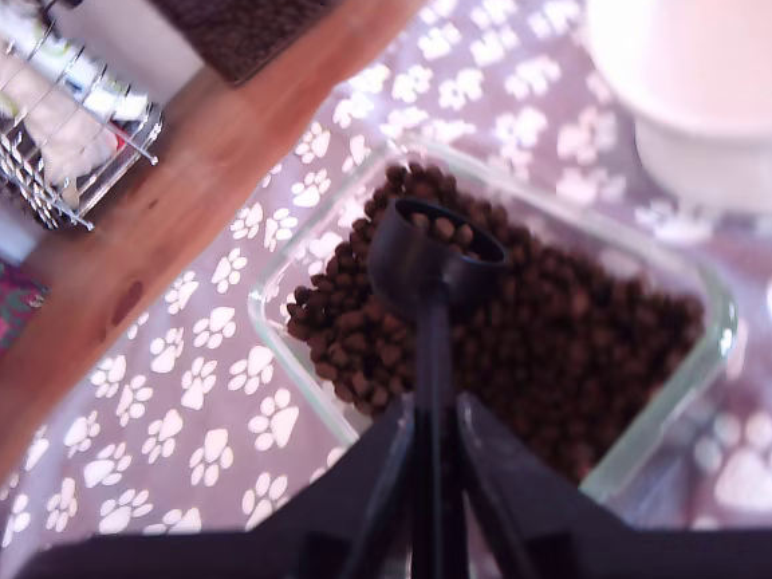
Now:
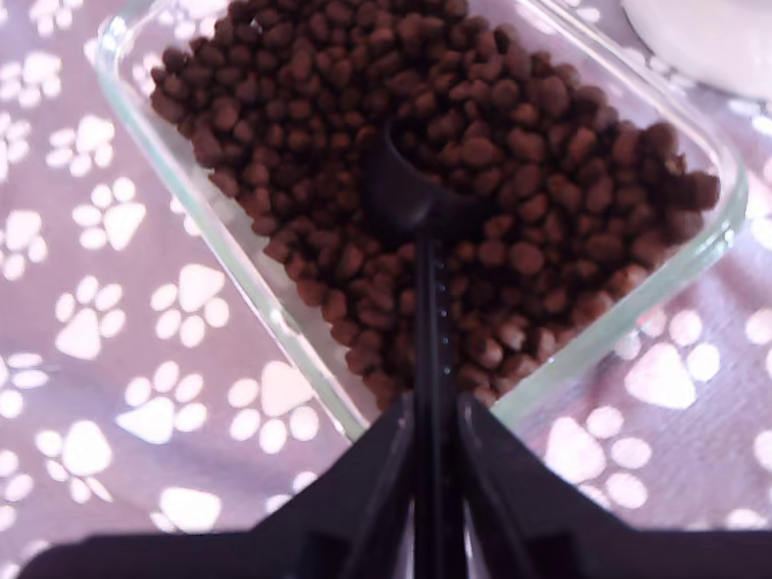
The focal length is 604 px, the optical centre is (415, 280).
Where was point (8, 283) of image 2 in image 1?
[208, 489]
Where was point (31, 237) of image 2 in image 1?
[222, 449]
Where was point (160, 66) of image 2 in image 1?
[292, 301]
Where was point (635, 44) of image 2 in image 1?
[661, 193]
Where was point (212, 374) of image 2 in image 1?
hidden
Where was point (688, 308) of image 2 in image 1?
[758, 410]
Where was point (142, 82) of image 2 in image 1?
[283, 315]
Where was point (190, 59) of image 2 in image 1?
[312, 291]
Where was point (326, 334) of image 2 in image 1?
hidden
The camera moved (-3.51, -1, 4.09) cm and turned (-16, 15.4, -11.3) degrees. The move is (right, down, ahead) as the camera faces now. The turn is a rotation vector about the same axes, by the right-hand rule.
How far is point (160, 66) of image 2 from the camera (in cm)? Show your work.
In image 1: (292, 301)
Lens distortion: small
With the camera's turn undone = (292, 301) rotated by (16, -15.4, 11.3) degrees = (116, 76)
Disparity in x = 116 − 160 = -44 px
Pixels from centre = 116 − 415 = -299 px
Depth = (focal length × move right − pixels from centre × move ahead) / disparity = (604 × (-3.51) − (-299) × 4.09) / (-44) = (-2120.04 − (-1222.91)) / (-44) = -897.13 / (-44) = 20.4 cm
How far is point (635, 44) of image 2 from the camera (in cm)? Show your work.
In image 1: (661, 193)
Lens distortion: small
With the camera's turn undone = (661, 193) rotated by (16, -15.4, 11.3) degrees = (526, 59)
Disparity in x = 526 − 635 = -109 px
Pixels from centre = 526 − 415 = 111 px
Depth = (focal length × move right − pixels from centre × move ahead) / disparity = (604 × (-3.51) − 111 × 4.09) / (-109) = (-2120.04 − 453.99) / (-109) = -2574.03 / (-109) = 23.6 cm
